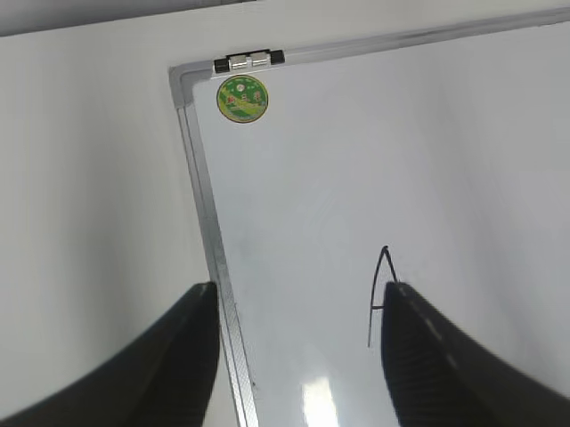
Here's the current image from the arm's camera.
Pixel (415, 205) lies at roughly 46.1 cm from the camera.
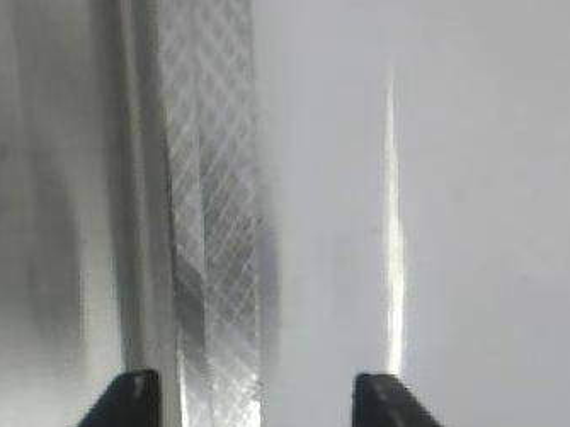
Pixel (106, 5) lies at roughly 11.2 cm from the camera.
